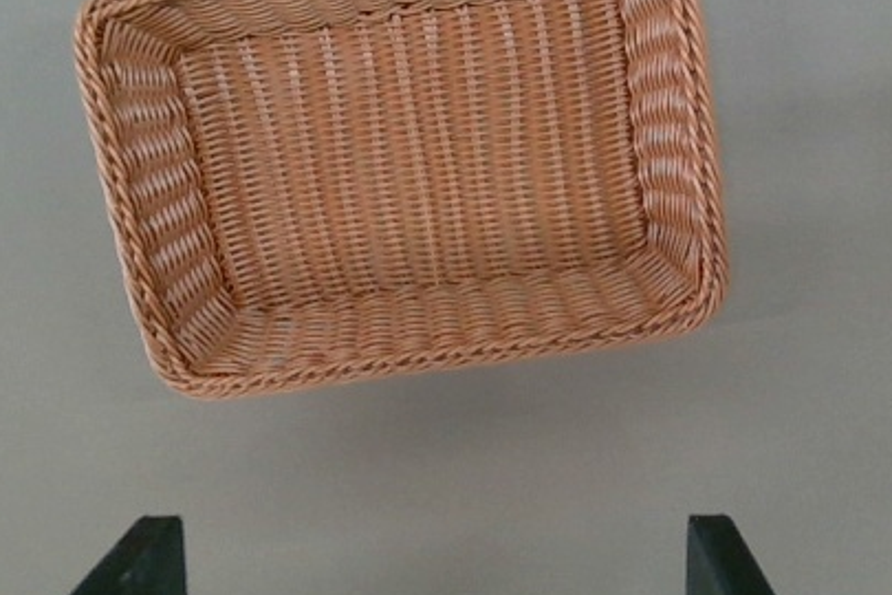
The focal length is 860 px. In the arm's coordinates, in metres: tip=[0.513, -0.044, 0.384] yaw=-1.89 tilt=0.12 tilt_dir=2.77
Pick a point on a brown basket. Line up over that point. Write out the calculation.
Brown basket: at (419, 153)
Spot straight below the gripper: (478, 187)
Gap right in the picture ≈ -0.036 m
Gap up in the picture ≈ 0.023 m
Picture right, in the arm's axes = (cos(yaw), sin(yaw)) = (cos(-1.89), sin(-1.89)) = (-0.314, -0.949)
Picture up, in the arm's axes = (-sin(yaw), cos(yaw)) = (0.949, -0.314)
Move = gap right * picture right + gap up * picture up = -0.036 * (-0.314, -0.949) + 0.023 * (0.949, -0.314) = (0.033, 0.027) m
Goal = tip + move = (0.513, -0.044) + (0.033, 0.027) = (0.546, -0.017) m
Distance to move = sqrt(0.033^2 + 0.027^2) = 0.043 m
Lined up before moving (within 0.02 m)? 0.043 >= 0.02, so no
